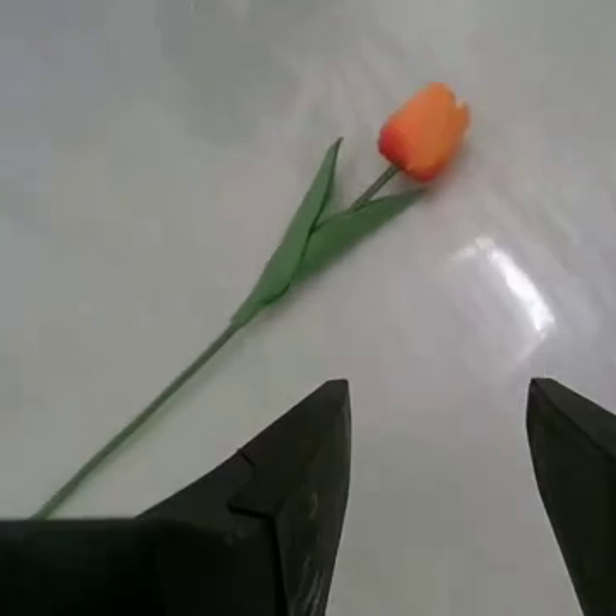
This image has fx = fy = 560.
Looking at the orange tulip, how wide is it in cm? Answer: 4.0 cm
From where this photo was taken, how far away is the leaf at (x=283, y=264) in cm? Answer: 27.1 cm
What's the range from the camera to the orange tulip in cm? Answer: 25.8 cm
